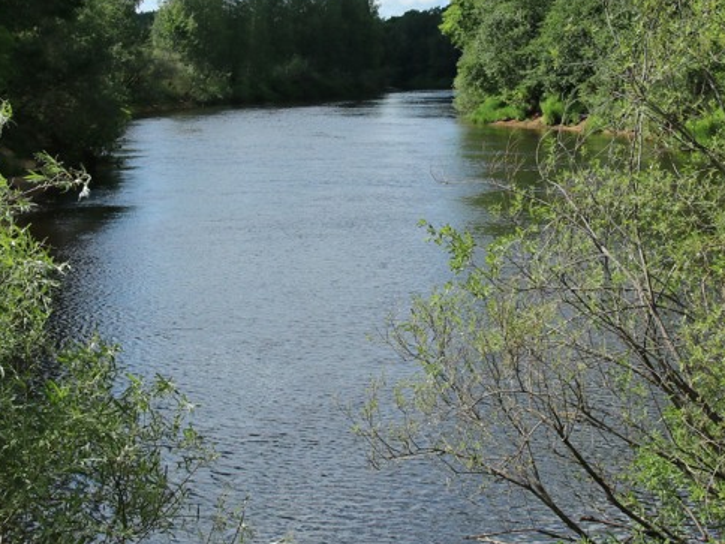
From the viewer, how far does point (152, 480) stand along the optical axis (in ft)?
24.0

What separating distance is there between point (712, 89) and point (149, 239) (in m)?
18.9

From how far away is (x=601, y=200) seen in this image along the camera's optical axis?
28.9ft

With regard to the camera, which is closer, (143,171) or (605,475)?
(605,475)

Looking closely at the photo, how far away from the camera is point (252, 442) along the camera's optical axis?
14024 millimetres

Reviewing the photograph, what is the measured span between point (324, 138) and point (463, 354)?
45.5 meters

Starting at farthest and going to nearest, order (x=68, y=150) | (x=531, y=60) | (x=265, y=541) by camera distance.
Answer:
(x=531, y=60), (x=68, y=150), (x=265, y=541)

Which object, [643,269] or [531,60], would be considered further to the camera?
[531,60]

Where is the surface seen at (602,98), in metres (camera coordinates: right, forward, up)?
(1.74, 9.49, 1.26)

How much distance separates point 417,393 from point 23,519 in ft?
10.6

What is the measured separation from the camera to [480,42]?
6107 cm

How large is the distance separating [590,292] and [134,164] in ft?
118

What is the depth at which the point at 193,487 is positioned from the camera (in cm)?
1244

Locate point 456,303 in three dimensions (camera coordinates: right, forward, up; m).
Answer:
(0.63, 8.94, -0.21)

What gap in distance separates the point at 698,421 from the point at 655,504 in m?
1.19

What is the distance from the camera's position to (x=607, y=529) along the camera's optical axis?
9391 mm

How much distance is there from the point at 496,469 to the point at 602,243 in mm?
1662

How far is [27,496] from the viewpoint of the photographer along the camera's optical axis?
21.0ft

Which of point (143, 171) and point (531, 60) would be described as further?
point (531, 60)

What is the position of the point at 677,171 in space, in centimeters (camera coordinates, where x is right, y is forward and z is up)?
(223, 930, 71)

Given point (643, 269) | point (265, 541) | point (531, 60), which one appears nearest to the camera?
point (643, 269)

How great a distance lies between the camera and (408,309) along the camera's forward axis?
1973 centimetres

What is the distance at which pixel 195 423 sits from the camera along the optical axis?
14648mm
